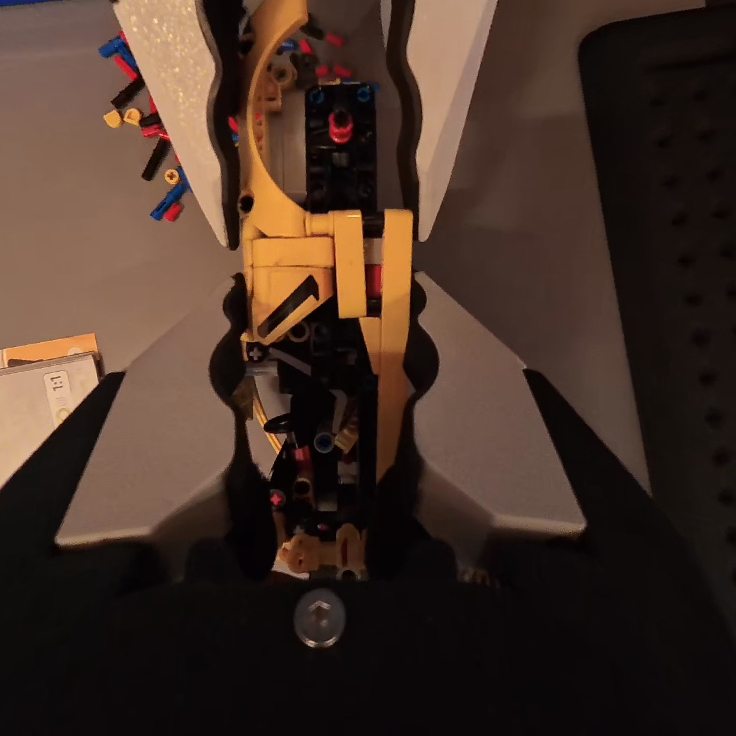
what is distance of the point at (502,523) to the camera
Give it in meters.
The depth is 0.069 m.
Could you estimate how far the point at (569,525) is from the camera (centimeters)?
Roughly 7.0 cm.
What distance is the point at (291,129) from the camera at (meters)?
The depth is 0.138 m.
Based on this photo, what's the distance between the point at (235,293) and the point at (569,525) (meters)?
That's roughly 0.091 m.
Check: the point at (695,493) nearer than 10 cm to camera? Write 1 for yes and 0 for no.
0
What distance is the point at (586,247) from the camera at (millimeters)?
254 mm.
